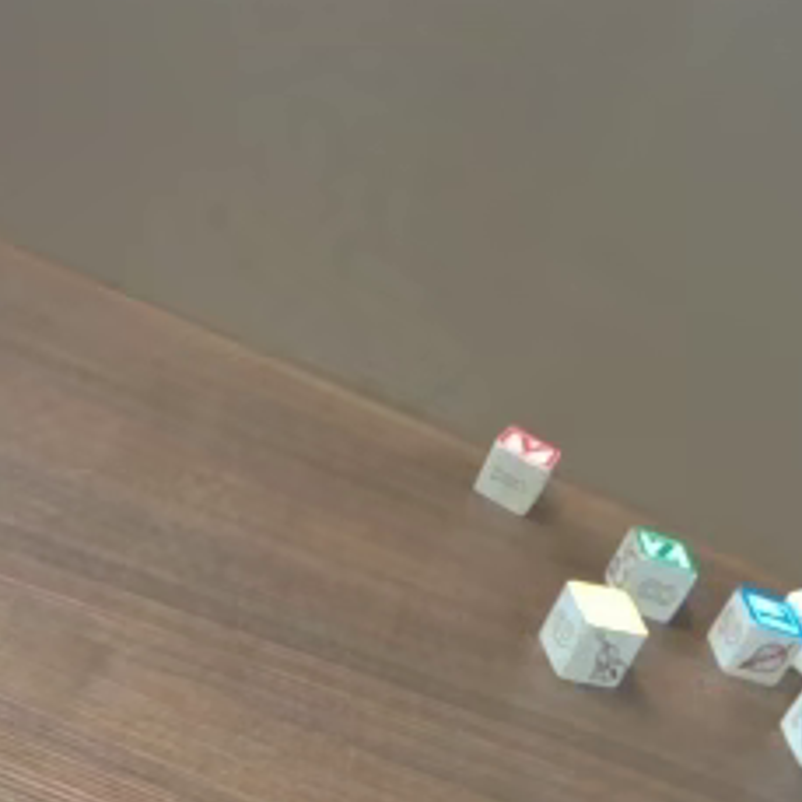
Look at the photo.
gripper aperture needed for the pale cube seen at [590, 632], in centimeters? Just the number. 3.9
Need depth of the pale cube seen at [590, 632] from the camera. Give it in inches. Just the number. 18.1
